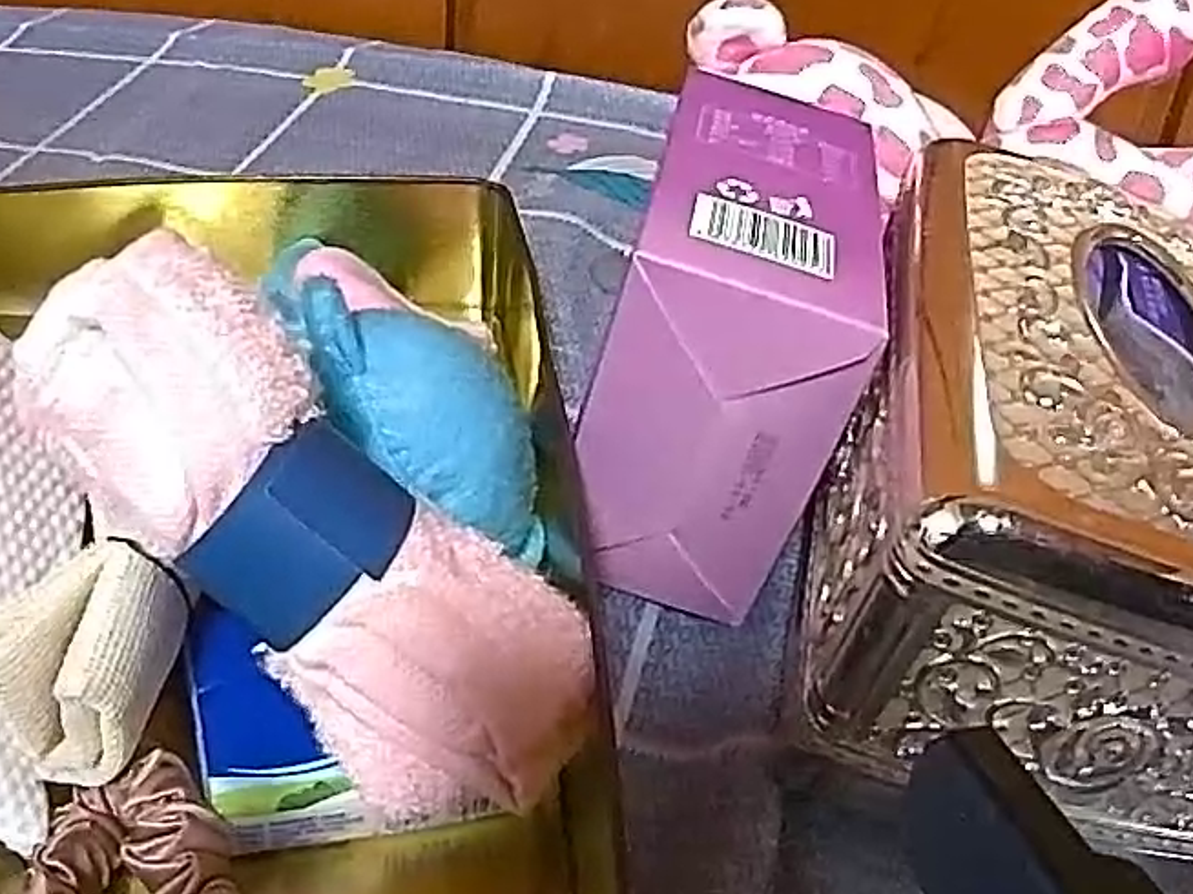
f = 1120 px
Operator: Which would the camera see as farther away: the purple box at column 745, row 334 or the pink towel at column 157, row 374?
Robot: purple box
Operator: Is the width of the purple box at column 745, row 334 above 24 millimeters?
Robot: yes
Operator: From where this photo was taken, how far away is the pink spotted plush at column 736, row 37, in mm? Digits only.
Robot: 356
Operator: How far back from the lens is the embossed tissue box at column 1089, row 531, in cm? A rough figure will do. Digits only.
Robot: 18
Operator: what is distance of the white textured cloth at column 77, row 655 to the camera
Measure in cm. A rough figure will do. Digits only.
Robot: 20
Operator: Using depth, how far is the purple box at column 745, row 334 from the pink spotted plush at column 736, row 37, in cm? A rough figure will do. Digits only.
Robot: 16
